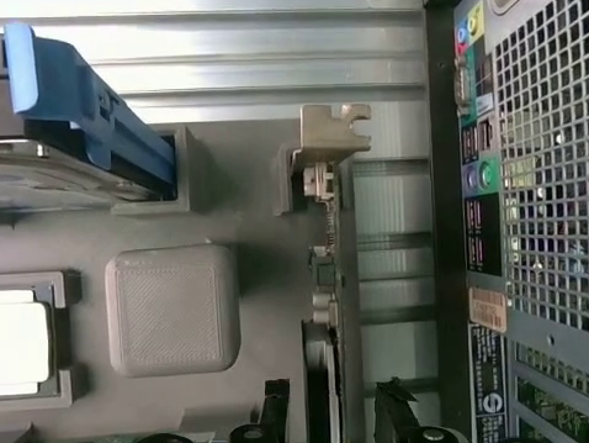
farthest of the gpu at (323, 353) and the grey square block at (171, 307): the gpu
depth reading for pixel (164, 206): 0.21 metres
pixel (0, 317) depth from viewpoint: 0.23 metres
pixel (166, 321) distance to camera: 0.11 metres
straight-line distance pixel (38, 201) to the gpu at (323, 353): 0.13 metres
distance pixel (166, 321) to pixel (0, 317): 0.16 metres
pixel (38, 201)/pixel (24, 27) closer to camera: pixel (24, 27)
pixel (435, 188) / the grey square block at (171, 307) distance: 0.17 metres
